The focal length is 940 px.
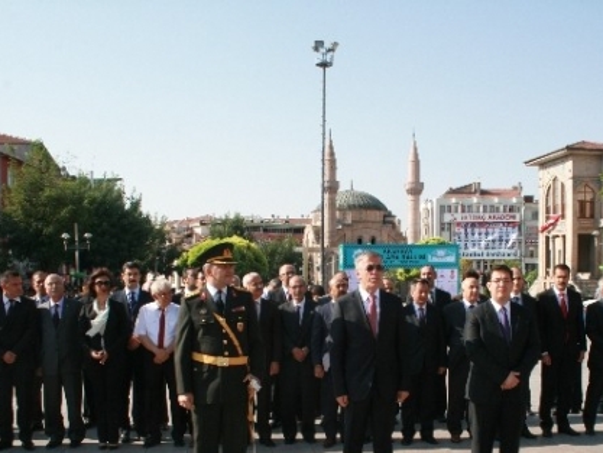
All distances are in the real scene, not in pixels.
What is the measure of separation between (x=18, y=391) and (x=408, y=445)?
4.30 metres

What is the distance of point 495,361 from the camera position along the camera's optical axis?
769 centimetres

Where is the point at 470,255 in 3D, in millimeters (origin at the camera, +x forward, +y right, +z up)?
(60061, 10875, -1861)

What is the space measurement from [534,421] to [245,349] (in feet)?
18.0

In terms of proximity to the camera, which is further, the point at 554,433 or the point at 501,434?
the point at 554,433

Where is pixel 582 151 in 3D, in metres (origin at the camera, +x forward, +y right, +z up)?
(71.42, 21.59, 5.79)

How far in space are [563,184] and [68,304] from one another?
221ft

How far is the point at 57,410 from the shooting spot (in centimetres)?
1049

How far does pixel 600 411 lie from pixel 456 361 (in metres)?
2.70

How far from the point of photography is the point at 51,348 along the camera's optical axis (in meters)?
10.6

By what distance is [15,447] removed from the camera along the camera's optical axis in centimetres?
1049

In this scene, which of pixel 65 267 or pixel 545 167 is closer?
pixel 65 267

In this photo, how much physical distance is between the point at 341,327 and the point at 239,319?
34.2 inches

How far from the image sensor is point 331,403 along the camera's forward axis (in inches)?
414

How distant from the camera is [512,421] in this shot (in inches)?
303

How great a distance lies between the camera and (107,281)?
1058 centimetres

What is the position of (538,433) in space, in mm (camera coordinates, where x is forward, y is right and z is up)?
(10657, 2716, -2371)

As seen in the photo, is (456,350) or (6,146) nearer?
(456,350)

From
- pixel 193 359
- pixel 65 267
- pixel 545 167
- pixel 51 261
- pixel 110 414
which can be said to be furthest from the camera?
pixel 545 167

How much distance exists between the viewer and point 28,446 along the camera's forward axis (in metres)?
10.3

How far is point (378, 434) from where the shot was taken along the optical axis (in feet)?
24.8

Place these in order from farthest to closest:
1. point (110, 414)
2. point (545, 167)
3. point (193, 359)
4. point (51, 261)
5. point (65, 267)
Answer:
1. point (545, 167)
2. point (65, 267)
3. point (51, 261)
4. point (110, 414)
5. point (193, 359)

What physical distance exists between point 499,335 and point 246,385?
7.01 feet
